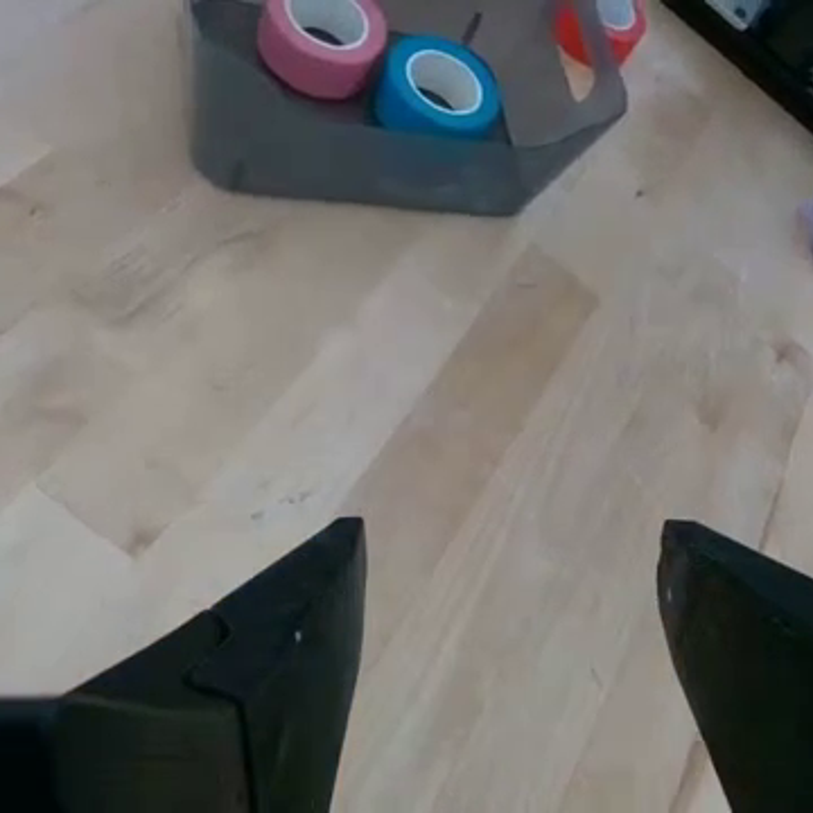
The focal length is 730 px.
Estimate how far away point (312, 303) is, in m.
0.331
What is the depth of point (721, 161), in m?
0.497
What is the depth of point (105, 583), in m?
0.255
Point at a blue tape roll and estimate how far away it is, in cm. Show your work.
Pixel: (436, 98)
Edges: (379, 79), (498, 93)
Size in the image = √((498 - 379)² + (93 - 79)²) = 120 px
Real size ≈ 6.5 cm
Distance from the camera = focal length · real size / size in the image = 730 · 6.5 / 120 = 39.5 cm
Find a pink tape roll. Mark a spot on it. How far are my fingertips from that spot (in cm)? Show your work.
Where the fingertips would meet: at (507, 542), depth ≈ 11.0 cm
Pink tape roll: at (321, 35), depth ≈ 36.7 cm
Forward = object depth - fingertip depth = 36.7 - 11.0 = 25.7 cm
Right of the fingertips ≈ -7.0 cm
Down from the fingertips ≈ -21.1 cm
Straight-line distance = √(forward² + right² + down²) = √(25.7² + (-7.0)² + (-21.1)²) = 34.0 cm
